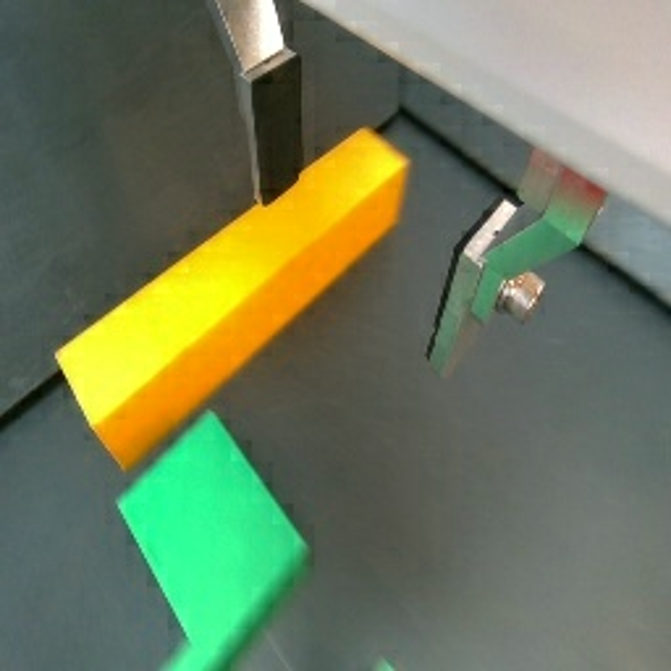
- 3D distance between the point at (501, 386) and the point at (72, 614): 8.7 in
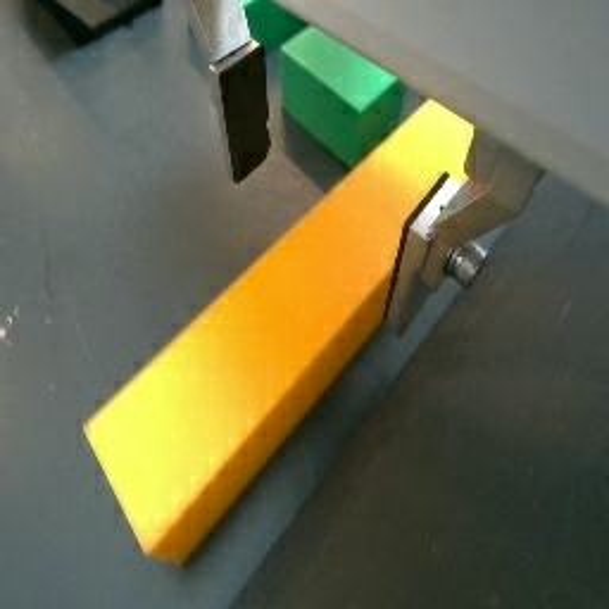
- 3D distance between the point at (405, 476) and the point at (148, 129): 8.2 in
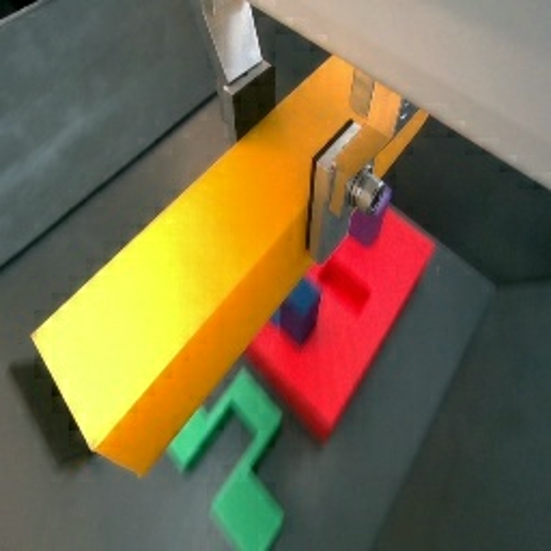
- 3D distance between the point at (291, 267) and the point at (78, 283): 17.0 in
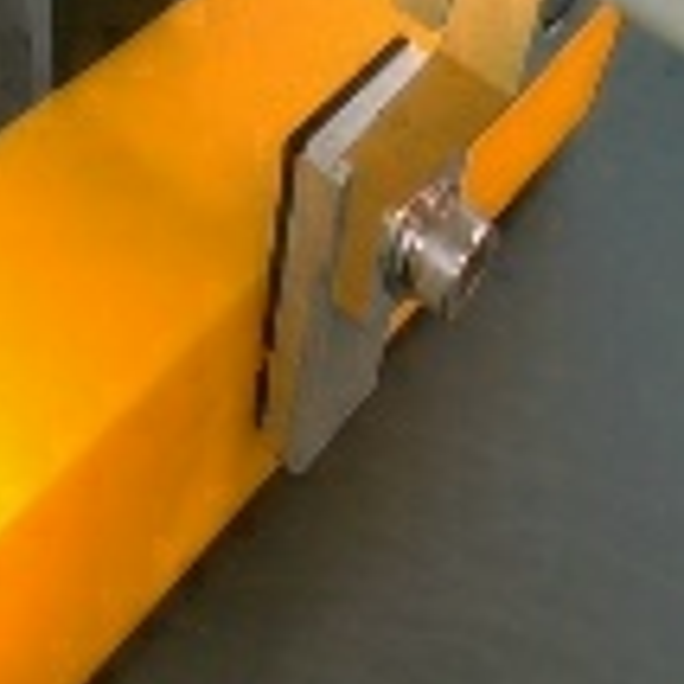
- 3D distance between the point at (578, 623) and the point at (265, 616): 1.9 in
